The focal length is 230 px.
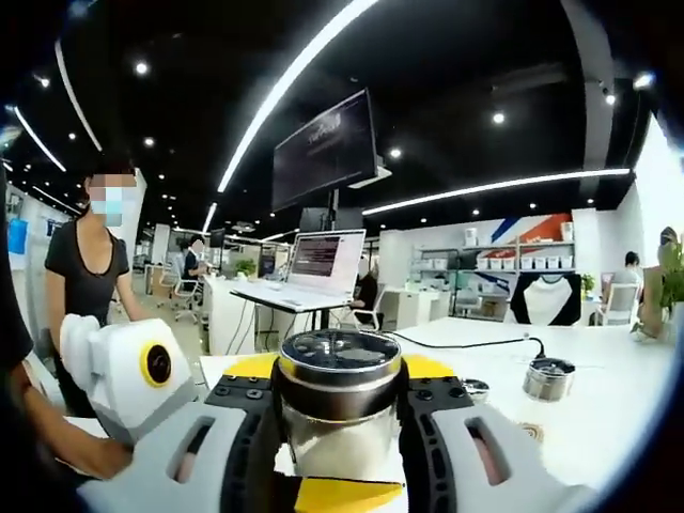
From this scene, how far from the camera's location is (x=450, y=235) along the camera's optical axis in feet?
16.66

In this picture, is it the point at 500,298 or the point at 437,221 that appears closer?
the point at 500,298

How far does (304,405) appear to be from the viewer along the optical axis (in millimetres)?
78

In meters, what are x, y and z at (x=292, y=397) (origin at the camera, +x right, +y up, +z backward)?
(-0.020, -0.059, -0.080)

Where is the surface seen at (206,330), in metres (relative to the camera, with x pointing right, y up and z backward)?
(-1.513, -0.848, -2.143)

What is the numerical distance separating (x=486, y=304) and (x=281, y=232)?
206.95 inches

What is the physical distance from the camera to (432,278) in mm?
5040

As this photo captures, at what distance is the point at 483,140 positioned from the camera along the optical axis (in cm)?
247.3

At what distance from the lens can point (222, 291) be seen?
1.75m

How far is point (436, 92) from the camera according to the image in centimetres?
194.1

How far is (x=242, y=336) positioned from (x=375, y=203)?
13.897 ft

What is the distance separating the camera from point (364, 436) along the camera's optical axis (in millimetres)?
77

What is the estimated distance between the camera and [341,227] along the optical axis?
2.10 metres

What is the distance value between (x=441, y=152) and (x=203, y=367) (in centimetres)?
379.6

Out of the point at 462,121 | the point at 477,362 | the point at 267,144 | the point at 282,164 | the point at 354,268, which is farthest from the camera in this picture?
the point at 267,144

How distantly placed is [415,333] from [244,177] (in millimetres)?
4653

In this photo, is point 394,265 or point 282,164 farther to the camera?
point 394,265

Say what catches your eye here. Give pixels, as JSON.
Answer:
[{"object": "small jar", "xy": [547, 378]}]
